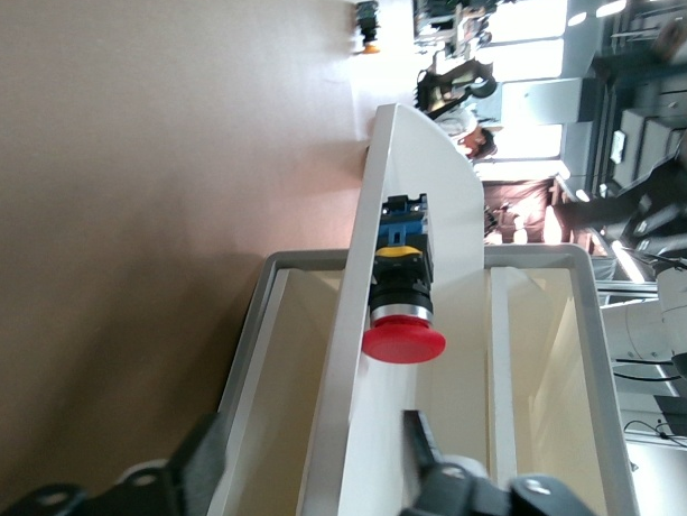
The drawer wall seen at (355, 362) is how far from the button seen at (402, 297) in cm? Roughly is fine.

5

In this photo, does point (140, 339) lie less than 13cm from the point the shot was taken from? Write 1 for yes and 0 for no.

0

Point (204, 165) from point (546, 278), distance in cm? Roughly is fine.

30

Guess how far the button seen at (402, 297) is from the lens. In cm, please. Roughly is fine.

21

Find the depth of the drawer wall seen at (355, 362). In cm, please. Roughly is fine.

18

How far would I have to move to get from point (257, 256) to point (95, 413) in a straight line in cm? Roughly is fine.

21

